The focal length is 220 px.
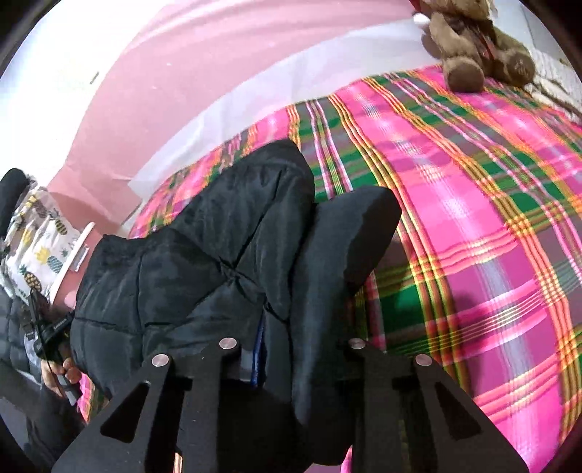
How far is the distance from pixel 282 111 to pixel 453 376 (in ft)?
2.457

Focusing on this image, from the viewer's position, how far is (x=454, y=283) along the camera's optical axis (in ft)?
0.509

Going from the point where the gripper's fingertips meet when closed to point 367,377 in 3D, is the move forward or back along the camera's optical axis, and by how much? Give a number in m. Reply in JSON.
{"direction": "back", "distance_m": 0.070}

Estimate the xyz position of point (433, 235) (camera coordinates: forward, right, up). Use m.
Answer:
(0.193, 0.146, 0.009)

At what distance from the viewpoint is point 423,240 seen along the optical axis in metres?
0.197

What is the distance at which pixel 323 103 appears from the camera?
0.558 m

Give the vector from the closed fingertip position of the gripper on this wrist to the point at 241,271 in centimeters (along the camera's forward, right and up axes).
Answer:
(4.7, -3.9, 1.5)

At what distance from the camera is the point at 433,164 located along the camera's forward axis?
24.7 centimetres

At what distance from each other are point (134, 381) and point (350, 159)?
14.85 inches

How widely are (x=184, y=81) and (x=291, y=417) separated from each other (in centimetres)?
86.5

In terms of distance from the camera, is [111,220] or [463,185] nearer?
[463,185]

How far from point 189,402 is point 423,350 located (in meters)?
0.168

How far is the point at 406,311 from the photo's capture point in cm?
16.7

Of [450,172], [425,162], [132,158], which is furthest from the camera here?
[132,158]

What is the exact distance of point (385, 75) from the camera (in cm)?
48.4

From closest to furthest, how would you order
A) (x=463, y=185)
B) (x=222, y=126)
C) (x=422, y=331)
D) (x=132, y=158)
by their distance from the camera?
(x=422, y=331)
(x=463, y=185)
(x=222, y=126)
(x=132, y=158)

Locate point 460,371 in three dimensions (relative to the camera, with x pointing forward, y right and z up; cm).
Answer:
(11.2, 13.1, -9.7)

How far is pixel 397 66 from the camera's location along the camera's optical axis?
475 mm

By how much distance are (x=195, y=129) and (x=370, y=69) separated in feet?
2.112

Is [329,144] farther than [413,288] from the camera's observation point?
Yes

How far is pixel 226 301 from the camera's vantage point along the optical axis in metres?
0.169

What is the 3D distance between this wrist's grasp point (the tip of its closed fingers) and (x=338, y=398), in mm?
68

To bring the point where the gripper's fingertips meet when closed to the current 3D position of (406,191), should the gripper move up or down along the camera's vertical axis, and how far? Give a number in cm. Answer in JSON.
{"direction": "up", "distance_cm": 10.1}

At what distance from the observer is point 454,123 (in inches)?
10.84

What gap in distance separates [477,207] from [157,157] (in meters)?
1.035

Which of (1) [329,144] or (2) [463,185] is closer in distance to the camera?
(2) [463,185]

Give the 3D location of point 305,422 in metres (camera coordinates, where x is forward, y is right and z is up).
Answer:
(0.062, 0.006, -0.064)
